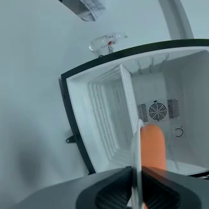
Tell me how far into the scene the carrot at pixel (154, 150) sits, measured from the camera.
4.4 inches
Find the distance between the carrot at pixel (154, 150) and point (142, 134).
1.2 inches
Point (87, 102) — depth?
14.8 inches
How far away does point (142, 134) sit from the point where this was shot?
5.2 inches
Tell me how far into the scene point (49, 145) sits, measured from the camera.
10.3 inches
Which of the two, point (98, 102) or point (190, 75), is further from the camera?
Point (98, 102)
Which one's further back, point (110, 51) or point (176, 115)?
Point (110, 51)
